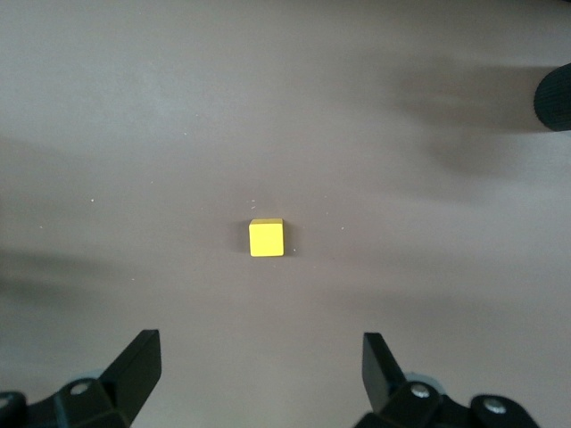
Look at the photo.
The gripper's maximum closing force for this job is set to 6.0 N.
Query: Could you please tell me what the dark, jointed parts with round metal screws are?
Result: The gripper's fingers
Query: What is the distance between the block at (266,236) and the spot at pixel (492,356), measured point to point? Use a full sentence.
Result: The spot at pixel (492,356) lies at a distance from the block at (266,236) of about 44.5 cm.
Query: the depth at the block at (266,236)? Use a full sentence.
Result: In this image, the depth of the block at (266,236) is roughly 51.4 cm.
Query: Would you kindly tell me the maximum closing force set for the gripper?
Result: 6.0 N
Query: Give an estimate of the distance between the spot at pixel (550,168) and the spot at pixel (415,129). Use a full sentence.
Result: The 3D distance between the spot at pixel (550,168) and the spot at pixel (415,129) comes to 22.4 cm.
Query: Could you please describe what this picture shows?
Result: A small yellow block sits on a plain grey surface, with two black gripper fingers at the bottom and a dark rounded object partly visible at the right edge.
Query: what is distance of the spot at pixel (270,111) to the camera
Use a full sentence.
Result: The spot at pixel (270,111) lies at roughly 53.4 cm from the camera.
